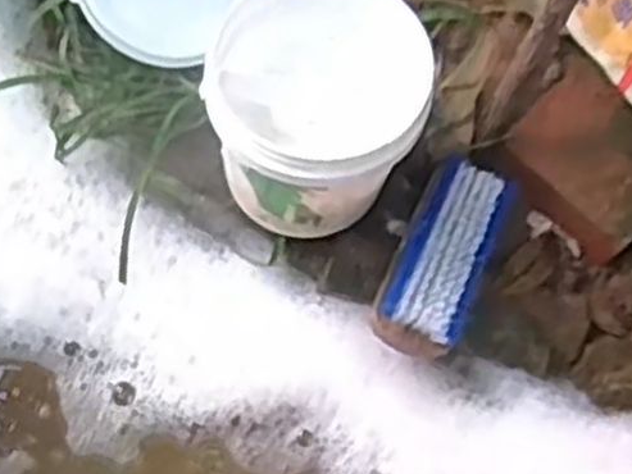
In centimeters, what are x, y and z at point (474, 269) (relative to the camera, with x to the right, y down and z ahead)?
(9.8, 2.1, 63.9)

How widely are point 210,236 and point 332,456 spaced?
171mm

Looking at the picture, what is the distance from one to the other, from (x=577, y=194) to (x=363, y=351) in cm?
17.1

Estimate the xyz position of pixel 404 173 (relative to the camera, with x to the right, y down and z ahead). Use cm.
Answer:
(5.8, -4.2, 68.1)

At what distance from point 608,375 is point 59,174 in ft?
1.285

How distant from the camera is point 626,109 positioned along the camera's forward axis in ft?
2.268

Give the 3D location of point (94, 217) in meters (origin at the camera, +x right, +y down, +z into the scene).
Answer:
(-0.154, -0.014, 0.687)

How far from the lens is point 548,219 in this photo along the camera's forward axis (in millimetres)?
705

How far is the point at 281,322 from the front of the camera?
2.177ft

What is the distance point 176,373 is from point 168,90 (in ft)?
0.612

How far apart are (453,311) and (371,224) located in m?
0.084

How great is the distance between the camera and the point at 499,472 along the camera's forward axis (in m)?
0.652

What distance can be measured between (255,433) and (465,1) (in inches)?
12.96

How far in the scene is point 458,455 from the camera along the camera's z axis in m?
0.654

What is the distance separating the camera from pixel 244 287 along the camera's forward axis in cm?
67.1

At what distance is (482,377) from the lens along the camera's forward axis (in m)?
0.675

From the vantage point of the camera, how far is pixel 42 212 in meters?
0.684

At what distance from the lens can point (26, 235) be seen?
67.9cm
